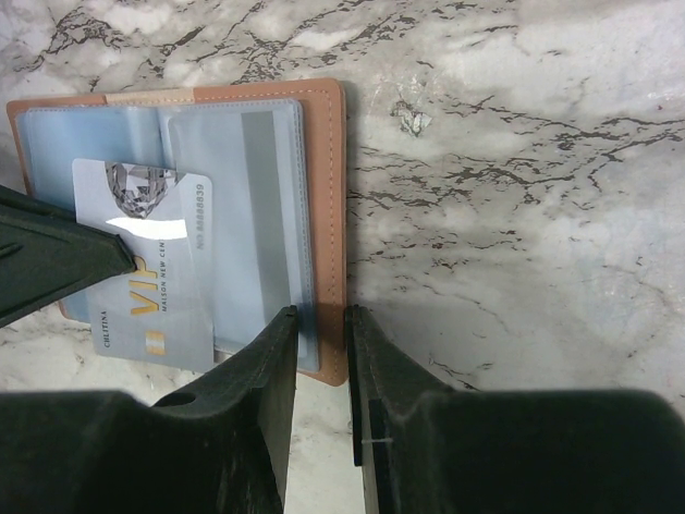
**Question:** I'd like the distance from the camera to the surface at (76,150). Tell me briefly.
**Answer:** 0.169 metres.

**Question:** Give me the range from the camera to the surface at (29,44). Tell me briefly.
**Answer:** It's about 0.178 metres away.

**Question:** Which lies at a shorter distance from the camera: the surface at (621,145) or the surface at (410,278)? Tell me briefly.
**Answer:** The surface at (621,145), I think.

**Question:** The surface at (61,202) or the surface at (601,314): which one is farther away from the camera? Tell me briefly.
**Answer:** That's the surface at (61,202).

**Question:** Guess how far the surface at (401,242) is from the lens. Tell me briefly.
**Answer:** Looks like 0.138 metres.

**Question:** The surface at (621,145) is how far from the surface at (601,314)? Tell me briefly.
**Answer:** I'd say 0.047 metres.

